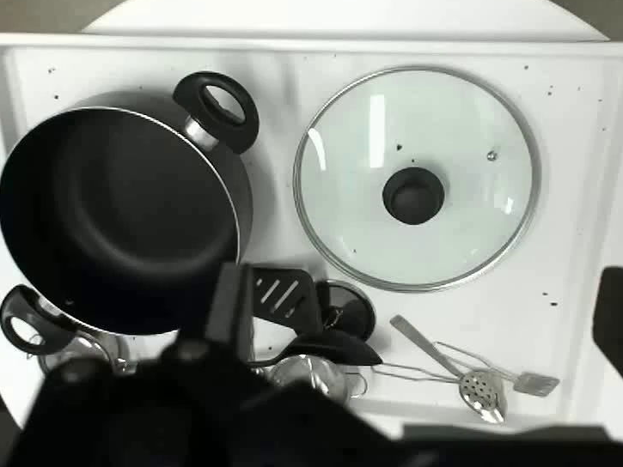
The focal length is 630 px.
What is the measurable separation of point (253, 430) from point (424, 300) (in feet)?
2.117

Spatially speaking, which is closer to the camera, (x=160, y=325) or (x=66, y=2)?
(x=160, y=325)

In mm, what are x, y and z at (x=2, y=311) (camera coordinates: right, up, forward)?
(-336, -84, 682)

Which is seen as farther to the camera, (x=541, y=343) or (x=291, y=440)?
(x=541, y=343)

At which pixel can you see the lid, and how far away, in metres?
[417,154], 0.643 metres

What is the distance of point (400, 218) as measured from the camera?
0.617 meters

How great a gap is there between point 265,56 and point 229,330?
1.754 ft

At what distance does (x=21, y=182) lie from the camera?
0.628 m

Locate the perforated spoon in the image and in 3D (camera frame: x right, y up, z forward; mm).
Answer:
[481,391], at (200, -187, 751)

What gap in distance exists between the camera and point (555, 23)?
57.4 centimetres

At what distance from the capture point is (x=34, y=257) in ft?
2.160

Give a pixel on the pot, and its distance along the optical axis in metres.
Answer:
(125, 215), 0.722 metres

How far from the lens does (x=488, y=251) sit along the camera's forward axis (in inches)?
26.68

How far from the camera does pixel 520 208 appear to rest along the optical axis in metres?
0.649

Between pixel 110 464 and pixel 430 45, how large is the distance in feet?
1.773

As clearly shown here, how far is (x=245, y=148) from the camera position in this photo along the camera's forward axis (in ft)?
1.838

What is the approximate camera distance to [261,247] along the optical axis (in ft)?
2.365

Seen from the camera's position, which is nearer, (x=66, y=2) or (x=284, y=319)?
(x=284, y=319)

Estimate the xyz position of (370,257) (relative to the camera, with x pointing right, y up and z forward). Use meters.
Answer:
(0.065, -0.026, 0.700)

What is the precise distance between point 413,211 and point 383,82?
0.428 feet
